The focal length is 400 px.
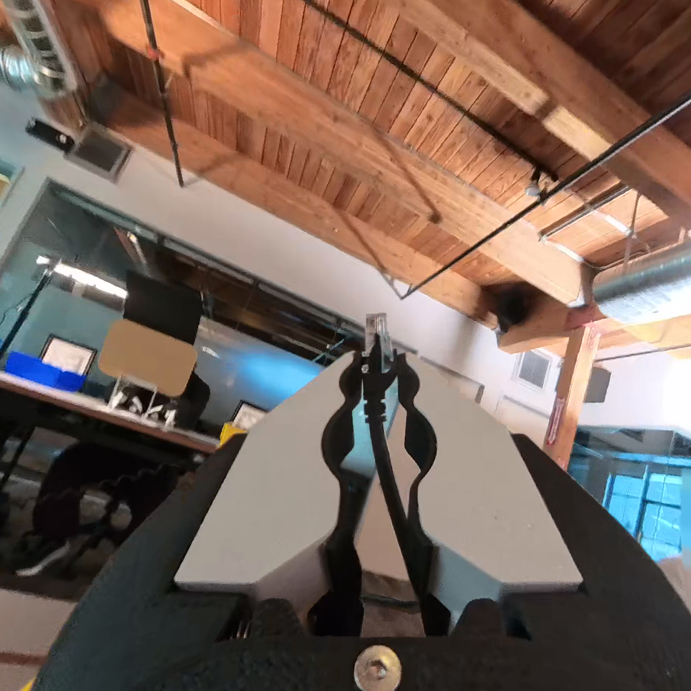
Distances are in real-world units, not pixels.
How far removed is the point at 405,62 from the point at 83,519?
11.099 ft

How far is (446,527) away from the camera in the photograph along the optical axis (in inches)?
2.69

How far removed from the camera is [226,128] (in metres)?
4.041

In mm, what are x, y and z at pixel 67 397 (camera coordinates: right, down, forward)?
(-1113, 225, 1735)

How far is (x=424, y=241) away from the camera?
14.445ft

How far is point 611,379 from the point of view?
4.650 meters

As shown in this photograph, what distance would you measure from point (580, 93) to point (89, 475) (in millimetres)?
3150

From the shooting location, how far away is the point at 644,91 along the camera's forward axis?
228.2 centimetres

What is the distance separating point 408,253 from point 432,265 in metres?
0.315

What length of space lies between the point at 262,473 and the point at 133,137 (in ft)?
15.692

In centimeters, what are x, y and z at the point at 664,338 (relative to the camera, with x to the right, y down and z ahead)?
(324.7, -6.8, 383.9)

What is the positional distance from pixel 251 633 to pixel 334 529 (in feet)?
0.066

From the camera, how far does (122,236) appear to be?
411.7 centimetres

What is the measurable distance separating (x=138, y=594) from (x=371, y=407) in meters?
0.093

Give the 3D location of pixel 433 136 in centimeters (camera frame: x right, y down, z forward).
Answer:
(67.7, -152.3, 314.7)

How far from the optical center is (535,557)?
2.41 inches

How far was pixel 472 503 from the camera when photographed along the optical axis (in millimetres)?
72

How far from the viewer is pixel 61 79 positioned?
9.802 ft
